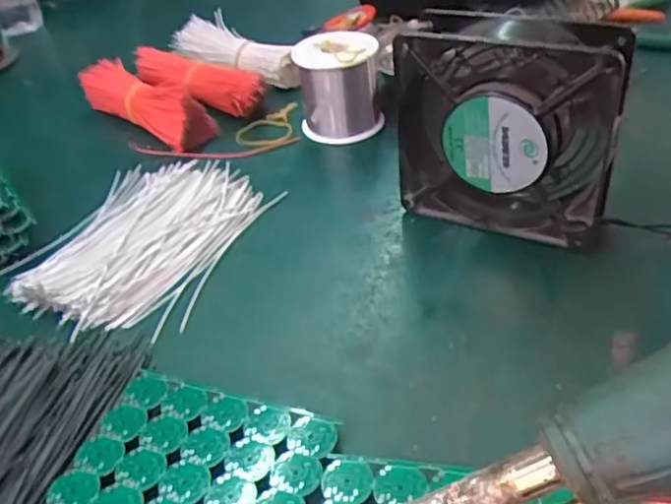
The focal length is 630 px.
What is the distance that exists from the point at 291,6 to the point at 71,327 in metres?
0.920

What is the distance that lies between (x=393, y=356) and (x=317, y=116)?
249mm

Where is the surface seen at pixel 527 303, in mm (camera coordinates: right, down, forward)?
(105, 28, 343)

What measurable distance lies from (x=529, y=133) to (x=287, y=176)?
0.192 metres

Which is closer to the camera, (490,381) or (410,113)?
(490,381)

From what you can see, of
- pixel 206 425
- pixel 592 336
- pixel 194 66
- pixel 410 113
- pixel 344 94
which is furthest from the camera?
pixel 194 66

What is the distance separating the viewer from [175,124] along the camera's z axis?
49.9 centimetres

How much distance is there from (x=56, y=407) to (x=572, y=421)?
0.246m

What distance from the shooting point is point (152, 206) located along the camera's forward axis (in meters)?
0.426

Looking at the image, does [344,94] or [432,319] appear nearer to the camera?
[432,319]

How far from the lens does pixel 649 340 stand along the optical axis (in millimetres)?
312

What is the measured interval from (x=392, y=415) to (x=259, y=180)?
0.229 m

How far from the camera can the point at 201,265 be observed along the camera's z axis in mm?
391

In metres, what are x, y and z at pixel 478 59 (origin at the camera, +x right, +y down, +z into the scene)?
(0.080, -0.108, 0.352)

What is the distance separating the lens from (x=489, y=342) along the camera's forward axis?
32.1cm

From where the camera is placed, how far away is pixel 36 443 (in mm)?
291

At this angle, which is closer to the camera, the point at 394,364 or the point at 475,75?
the point at 394,364

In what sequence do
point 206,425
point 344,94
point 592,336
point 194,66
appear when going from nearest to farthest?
point 206,425, point 592,336, point 344,94, point 194,66

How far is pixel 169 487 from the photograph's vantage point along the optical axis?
0.262 metres

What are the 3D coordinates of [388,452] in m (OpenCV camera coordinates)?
(0.023, 0.089, 0.277)

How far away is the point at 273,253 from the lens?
396 mm

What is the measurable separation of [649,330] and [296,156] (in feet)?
0.929

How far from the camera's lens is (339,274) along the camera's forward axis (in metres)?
0.372
